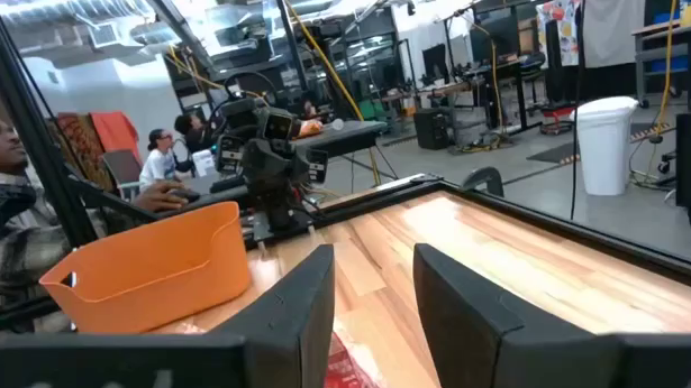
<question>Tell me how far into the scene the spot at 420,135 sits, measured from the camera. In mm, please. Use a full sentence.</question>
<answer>The z-distance from the camera to the spot at 420,135 is 5079 mm.</answer>
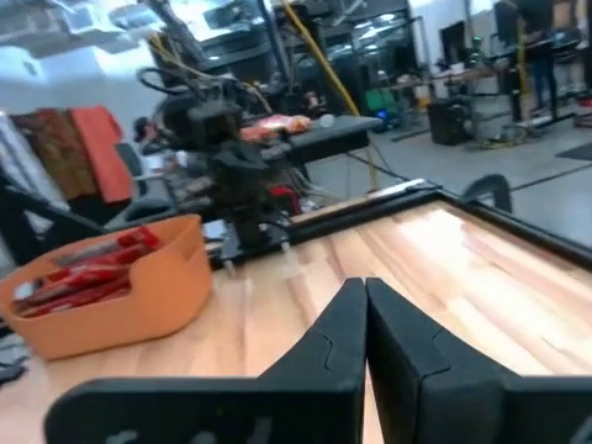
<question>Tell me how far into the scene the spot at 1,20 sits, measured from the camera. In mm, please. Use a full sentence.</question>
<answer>The z-distance from the camera to the spot at 1,20 is 4409 mm.</answer>
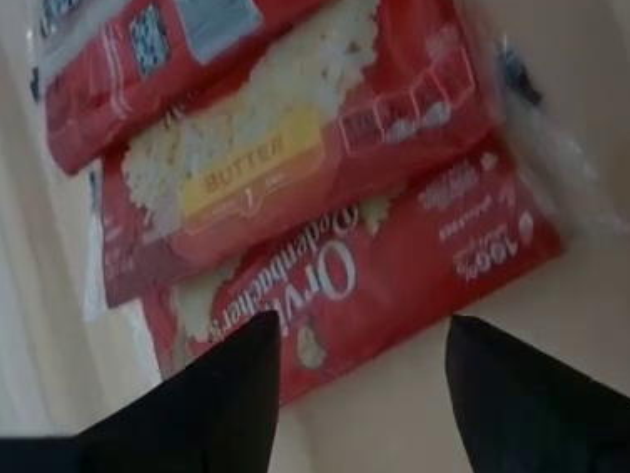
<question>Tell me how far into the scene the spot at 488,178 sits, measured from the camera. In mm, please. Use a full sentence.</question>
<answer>The z-distance from the camera to the spot at 488,178 is 137 mm.</answer>
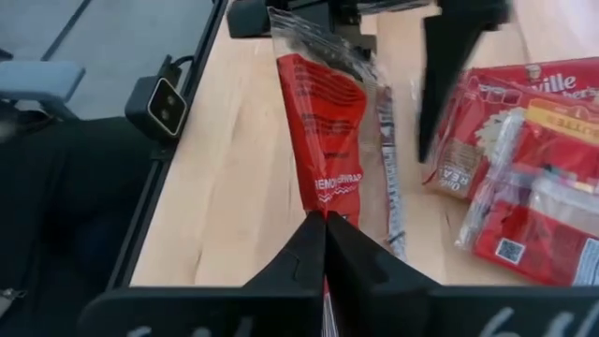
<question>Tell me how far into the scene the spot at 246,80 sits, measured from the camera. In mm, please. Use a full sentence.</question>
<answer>The z-distance from the camera to the spot at 246,80 is 329 mm.</answer>
